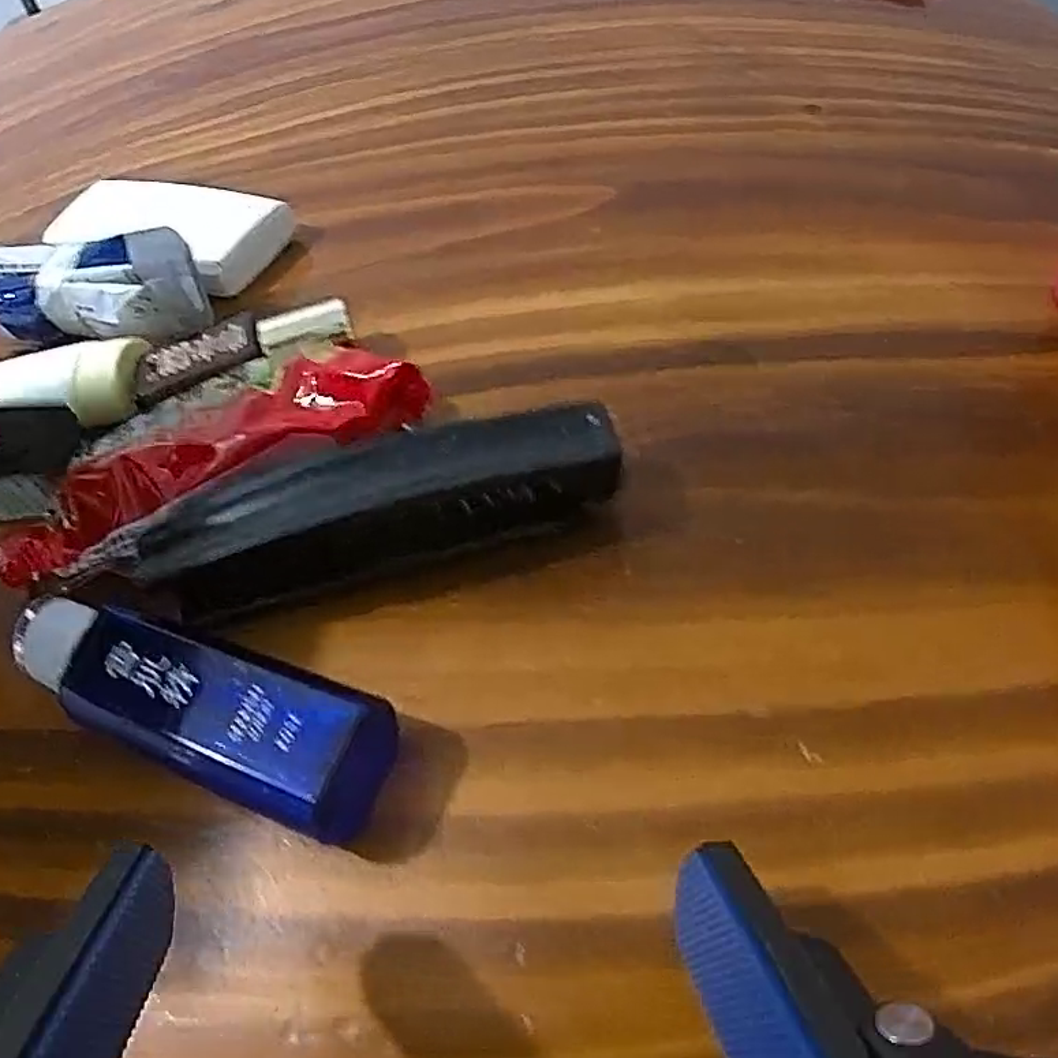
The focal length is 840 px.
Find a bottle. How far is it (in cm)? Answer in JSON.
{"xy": [298, 748], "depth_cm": 14.3}
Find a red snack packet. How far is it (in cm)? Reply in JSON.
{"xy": [343, 396], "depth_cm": 17.4}
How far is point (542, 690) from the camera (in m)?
0.161
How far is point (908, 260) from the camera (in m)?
0.192
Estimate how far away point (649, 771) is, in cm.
14.9
